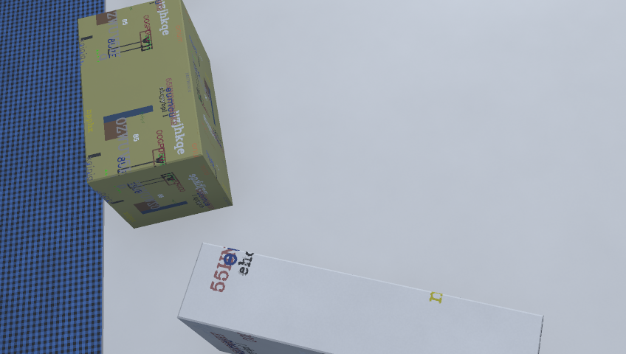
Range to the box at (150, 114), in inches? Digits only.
15.8
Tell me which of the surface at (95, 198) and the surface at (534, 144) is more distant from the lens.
surface at (95, 198)
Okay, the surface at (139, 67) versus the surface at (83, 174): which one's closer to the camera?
surface at (139, 67)
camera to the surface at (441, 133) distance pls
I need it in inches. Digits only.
17.9
